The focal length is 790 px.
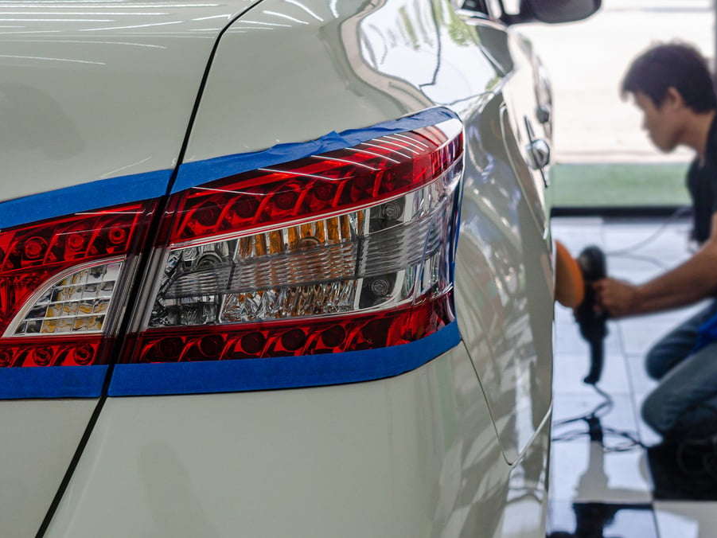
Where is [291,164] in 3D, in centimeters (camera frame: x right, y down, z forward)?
(-5, -8, 63)

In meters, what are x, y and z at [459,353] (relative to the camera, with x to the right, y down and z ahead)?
(0.09, 0.08, 0.71)

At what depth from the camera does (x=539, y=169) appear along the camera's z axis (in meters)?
1.24

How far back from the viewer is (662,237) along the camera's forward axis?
449 cm

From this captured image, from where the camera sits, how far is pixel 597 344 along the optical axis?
2.61 m

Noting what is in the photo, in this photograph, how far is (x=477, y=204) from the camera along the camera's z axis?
0.85 m

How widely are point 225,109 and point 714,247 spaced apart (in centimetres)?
220

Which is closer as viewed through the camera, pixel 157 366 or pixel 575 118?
pixel 157 366

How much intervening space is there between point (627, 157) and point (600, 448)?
3.92 m

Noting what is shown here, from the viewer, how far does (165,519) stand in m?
0.61

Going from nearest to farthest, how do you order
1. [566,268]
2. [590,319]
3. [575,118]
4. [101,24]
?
[101,24], [566,268], [590,319], [575,118]

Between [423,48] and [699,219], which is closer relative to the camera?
[423,48]

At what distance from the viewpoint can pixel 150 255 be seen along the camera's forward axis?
624 mm

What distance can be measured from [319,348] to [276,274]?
0.07 m

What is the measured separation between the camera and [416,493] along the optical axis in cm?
63

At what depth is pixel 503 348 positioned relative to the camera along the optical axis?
0.81 metres

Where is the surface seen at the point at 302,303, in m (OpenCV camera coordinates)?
(-0.04, 0.03, 0.64)

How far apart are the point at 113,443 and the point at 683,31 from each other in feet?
21.5

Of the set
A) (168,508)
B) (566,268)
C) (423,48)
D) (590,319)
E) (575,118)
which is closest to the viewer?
(168,508)

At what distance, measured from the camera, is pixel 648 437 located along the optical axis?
2.47m

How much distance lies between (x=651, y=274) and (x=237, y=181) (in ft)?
12.1

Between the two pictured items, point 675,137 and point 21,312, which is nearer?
point 21,312

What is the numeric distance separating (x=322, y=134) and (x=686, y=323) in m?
2.58
